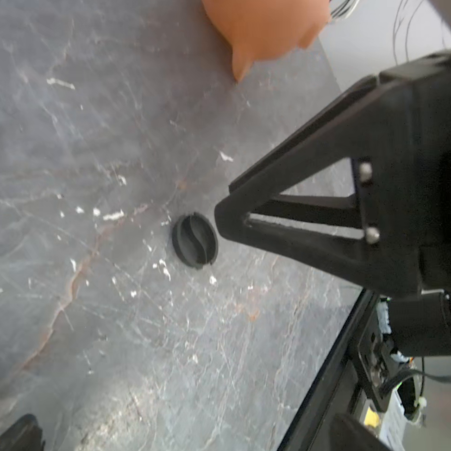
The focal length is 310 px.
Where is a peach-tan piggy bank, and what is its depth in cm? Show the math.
Pixel: (266, 2)
Edges: (212, 22), (327, 22)
Size in the image = 327 - 212 = 115 px
Actual size ≈ 9.7 cm
Distance = focal length × actual size / size in the image = 310 × 9.7 / 115 = 26.1 cm
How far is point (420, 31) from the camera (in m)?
0.499
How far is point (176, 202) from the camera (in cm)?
20.6
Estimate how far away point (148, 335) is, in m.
0.166
